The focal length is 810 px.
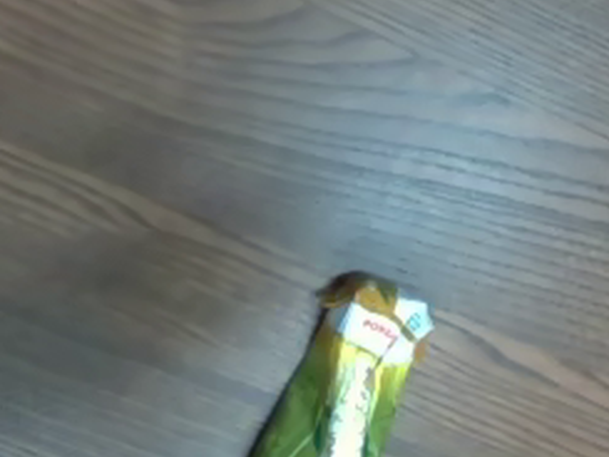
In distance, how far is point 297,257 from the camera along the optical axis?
422 millimetres

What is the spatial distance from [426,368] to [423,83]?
5.99 inches

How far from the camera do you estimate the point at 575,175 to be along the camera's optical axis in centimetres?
42.9

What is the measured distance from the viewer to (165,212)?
416mm

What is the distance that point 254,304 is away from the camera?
422 millimetres

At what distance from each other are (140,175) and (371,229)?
120 mm

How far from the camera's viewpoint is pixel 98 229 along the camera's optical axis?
0.415 meters

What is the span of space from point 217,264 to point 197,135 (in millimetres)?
66

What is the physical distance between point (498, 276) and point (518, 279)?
11 mm

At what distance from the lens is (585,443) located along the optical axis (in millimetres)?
439

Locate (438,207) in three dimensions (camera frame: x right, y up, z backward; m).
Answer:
(0.072, 0.011, -0.425)

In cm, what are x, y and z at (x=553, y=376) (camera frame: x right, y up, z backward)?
(13.8, -8.2, -43.5)

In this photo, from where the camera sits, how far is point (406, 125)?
42.1 centimetres

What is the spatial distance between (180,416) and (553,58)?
272 mm

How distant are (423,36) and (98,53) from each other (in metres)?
0.164

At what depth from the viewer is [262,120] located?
1.365ft

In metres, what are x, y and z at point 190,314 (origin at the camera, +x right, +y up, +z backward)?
(-0.056, -0.043, -0.420)

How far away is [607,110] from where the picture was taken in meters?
0.428
